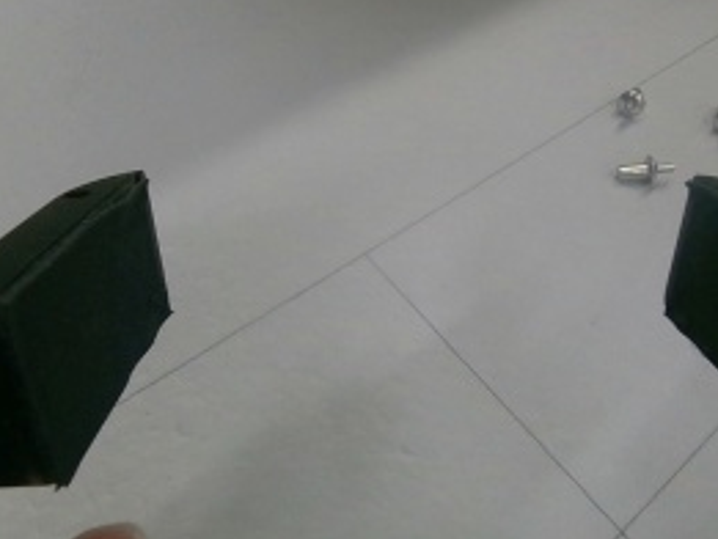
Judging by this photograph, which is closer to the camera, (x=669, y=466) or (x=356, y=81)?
(x=669, y=466)

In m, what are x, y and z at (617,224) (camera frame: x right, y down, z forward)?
(0.079, -0.014, 0.180)

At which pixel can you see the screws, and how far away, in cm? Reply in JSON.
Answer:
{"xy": [645, 171], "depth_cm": 18.9}

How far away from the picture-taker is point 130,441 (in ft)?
0.459

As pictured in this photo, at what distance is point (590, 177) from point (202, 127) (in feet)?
0.419

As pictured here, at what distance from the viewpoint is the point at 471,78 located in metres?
0.216

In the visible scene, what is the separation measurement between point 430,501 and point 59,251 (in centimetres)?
9.6

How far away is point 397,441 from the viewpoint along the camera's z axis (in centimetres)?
14.2

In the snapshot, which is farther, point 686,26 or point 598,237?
point 686,26

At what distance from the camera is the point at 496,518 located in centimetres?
13.3

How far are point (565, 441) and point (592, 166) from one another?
0.312ft

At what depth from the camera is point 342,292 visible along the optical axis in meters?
0.164

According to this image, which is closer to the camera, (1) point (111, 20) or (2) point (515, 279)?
(2) point (515, 279)

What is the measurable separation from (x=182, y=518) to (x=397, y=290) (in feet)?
0.250

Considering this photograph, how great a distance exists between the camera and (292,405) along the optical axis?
146mm

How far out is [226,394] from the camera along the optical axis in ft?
0.481

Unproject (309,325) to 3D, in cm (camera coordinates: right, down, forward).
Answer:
(-1.3, 1.5, 15.8)

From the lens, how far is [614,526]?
5.19 inches
